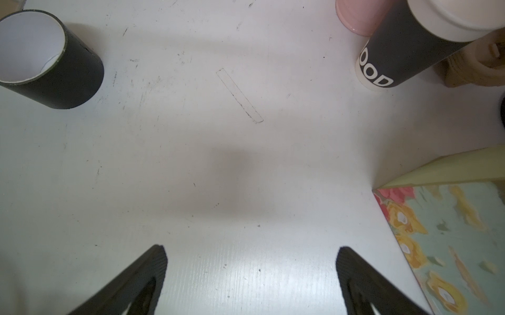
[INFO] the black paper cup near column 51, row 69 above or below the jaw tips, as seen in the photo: Above.
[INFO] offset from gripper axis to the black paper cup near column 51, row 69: Left 8.0 inches; up 3.3 inches.
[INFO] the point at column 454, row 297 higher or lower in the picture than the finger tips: Lower.
